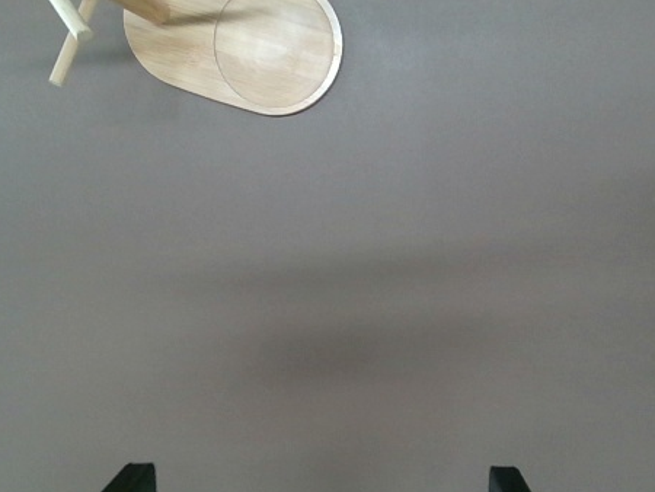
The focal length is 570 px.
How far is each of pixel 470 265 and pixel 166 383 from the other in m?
0.370

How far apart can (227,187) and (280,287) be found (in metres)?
0.121

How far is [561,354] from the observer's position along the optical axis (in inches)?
24.11

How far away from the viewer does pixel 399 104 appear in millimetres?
573

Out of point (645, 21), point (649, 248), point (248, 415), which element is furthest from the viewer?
point (248, 415)

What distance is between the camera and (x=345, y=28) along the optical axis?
0.562 m

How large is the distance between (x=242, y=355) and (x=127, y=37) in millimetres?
354

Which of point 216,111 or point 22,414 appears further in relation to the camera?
point 22,414

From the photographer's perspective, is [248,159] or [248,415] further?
[248,415]

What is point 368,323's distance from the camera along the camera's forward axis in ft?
2.043

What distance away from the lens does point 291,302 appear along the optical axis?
0.624m

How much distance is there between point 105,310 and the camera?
64.2cm

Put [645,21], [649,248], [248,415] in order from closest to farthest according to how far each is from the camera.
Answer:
[645,21] < [649,248] < [248,415]

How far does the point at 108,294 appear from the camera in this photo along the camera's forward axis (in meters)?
0.638

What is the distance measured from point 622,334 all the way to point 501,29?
1.151ft

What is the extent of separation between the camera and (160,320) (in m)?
0.640

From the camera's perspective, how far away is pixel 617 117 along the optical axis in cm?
55.8

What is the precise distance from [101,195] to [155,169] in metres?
0.066

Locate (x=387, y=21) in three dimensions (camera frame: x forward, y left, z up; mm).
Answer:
(557, -60, 221)

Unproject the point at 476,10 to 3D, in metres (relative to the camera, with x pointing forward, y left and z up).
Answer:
(0.549, -0.146, 0.230)

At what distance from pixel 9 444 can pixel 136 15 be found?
517mm

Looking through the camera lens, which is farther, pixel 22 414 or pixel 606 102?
pixel 22 414

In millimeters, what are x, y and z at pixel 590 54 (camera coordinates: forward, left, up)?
(548, -261, 190)
